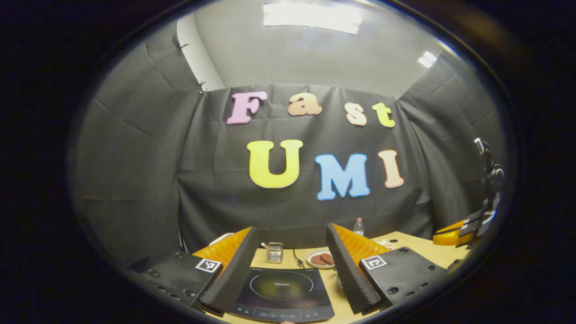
Q1. what depth is the point at (272, 214) at
A1. 81.3 centimetres.

Q2. Need depth of the point at (258, 80) from the camera.
A2. 239.1 centimetres.

Q3. hey which is further back, the point at (321, 119) or the point at (314, 66)
A3. The point at (314, 66).

Q4. What is the depth value of the point at (383, 233)?
A4. 75.9 centimetres.

Q5. Find the depth of the point at (175, 112).
A5. 75.3 centimetres.

